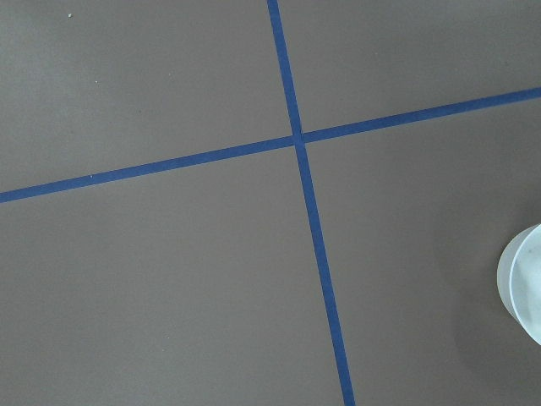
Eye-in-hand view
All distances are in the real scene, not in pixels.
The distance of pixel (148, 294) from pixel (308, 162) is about 20 centimetres.
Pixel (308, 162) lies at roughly 38 centimetres from the camera.
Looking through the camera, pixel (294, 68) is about 38 centimetres away.
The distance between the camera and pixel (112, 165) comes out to 39 centimetres.
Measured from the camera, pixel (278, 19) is 38 centimetres away.
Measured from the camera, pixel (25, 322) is 38 centimetres away.
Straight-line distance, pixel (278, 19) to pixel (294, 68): 5 centimetres.
